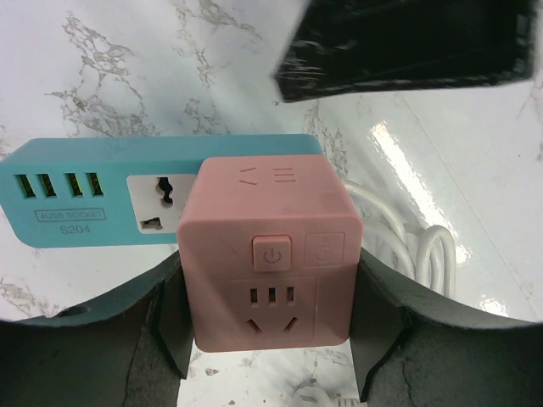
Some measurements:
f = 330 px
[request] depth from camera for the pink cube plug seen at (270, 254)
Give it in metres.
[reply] 0.105 metres
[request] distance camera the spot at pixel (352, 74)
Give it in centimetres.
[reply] 10.6 centimetres
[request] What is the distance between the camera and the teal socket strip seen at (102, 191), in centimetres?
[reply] 15.4 centimetres
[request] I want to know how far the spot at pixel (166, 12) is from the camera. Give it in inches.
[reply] 8.4 inches
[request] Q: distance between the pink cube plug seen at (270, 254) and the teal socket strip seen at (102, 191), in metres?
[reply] 0.096 metres
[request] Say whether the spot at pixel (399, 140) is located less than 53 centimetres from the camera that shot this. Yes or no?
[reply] yes
